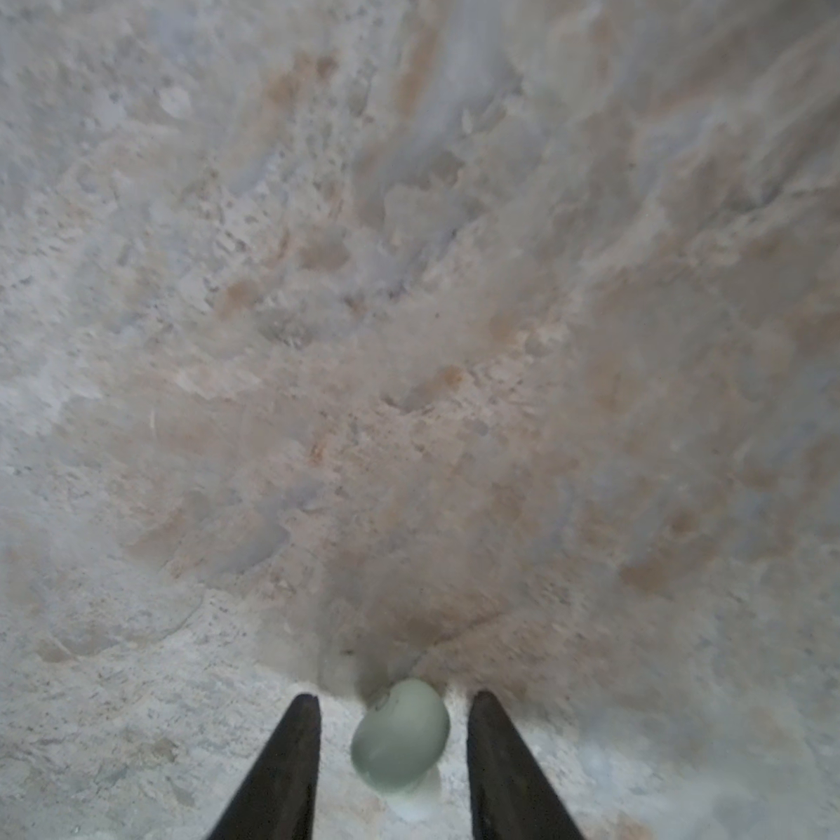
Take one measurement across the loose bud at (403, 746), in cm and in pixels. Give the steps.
Physical size ≈ 1.8 cm
Opposite edges: (353, 738), (441, 753)
Size in pixels = √((441 - 353)² + (753 - 738)²) = 89 px
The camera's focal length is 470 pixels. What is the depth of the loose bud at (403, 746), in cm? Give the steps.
Distance from the camera = focal length · physical size / size in pixels = 470 · 1.8 / 89 = 9.5 cm
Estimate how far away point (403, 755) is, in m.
0.089
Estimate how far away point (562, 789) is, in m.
0.100
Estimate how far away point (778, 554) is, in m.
0.082
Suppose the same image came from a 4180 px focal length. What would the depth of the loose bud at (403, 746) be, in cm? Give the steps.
Distance from the camera = focal length · physical size / size in pixels = 4180 · 1.8 / 89 = 84.5 cm
